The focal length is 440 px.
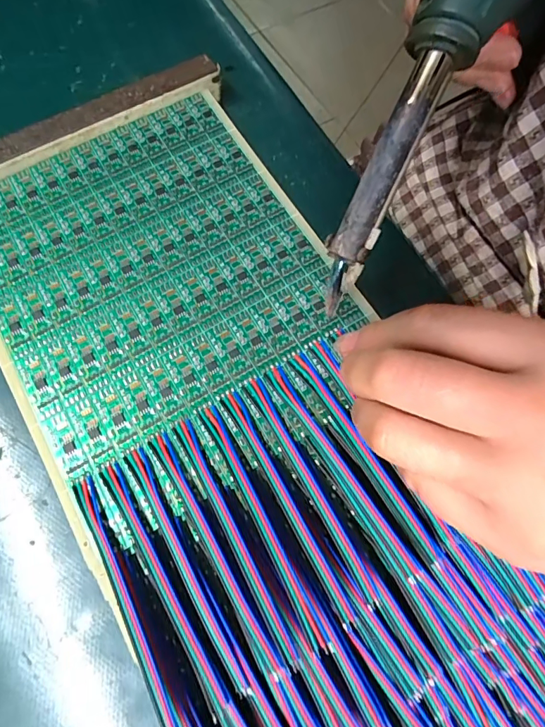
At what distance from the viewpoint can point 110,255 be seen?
0.212 meters

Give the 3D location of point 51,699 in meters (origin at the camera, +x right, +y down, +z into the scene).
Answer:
(-0.089, 0.133, 0.180)

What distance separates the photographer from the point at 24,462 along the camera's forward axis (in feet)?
0.654

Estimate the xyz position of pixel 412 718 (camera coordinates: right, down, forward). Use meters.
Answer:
(0.048, 0.127, 0.181)

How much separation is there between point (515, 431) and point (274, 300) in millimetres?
115

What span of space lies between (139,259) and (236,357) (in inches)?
2.80

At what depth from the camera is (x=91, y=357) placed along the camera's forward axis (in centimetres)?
19.9

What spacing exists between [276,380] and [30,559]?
5.24 inches

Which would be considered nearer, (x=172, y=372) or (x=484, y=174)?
(x=172, y=372)

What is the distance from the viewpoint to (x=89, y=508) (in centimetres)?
18.4

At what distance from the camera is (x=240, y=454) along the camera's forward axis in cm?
19.5

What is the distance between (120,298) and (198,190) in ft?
0.241

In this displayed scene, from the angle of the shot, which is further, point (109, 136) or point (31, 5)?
point (31, 5)

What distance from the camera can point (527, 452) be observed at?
0.449 ft

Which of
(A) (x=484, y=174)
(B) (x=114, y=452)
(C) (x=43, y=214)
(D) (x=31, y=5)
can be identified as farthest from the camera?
(D) (x=31, y=5)

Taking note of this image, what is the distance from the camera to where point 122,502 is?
0.611 ft

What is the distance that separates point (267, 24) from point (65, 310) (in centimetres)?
158.1

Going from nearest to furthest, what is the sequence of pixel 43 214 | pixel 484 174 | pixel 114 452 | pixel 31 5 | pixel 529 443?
1. pixel 529 443
2. pixel 114 452
3. pixel 43 214
4. pixel 484 174
5. pixel 31 5

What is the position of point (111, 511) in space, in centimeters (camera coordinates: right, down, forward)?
(-6.8, 6.1, 18.5)

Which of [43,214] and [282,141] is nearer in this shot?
[43,214]

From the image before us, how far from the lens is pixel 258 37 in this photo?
1.336 metres

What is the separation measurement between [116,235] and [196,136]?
76 millimetres

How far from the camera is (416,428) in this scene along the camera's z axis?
0.489 ft
